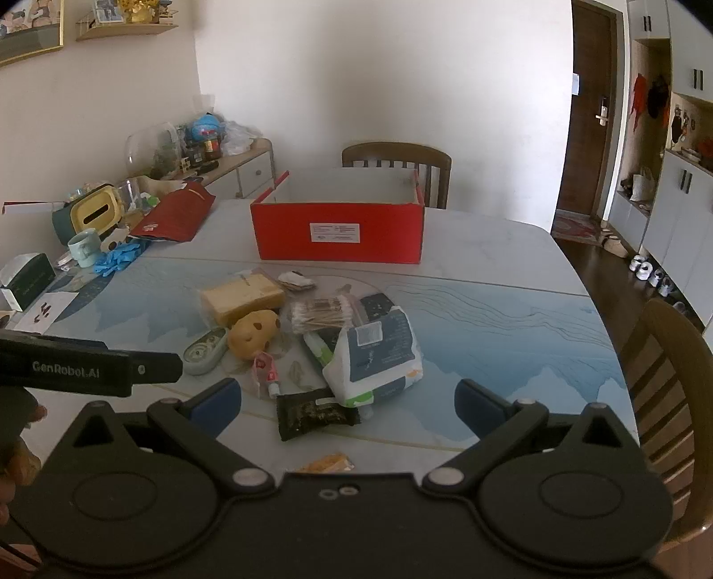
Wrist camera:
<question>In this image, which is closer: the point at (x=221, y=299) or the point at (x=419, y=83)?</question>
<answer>The point at (x=221, y=299).</answer>
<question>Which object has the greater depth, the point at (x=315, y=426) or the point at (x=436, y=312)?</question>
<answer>The point at (x=436, y=312).</answer>
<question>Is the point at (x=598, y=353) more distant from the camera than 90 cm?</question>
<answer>Nope.</answer>
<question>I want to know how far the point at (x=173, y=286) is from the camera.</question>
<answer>About 52.4 cm.</answer>
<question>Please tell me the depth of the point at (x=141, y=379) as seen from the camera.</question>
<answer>About 15.2 cm.</answer>
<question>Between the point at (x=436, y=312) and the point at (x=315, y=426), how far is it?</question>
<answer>About 23.3 cm.</answer>
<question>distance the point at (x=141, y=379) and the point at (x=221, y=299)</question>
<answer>About 28.6 cm.</answer>
